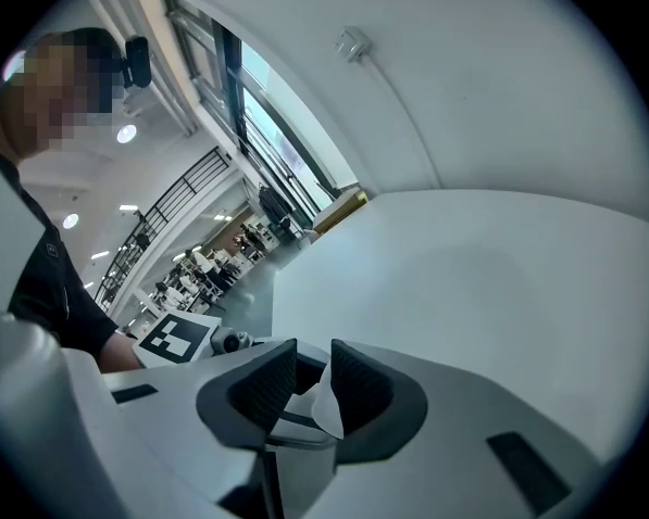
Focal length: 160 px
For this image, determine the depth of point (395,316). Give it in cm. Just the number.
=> 23.9
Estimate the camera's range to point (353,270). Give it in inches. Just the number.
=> 15.6
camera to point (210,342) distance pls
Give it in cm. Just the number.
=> 12.9
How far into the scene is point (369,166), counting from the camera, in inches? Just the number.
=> 25.2
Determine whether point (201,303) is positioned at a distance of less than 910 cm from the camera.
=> Yes
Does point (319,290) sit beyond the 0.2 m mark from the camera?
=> Yes
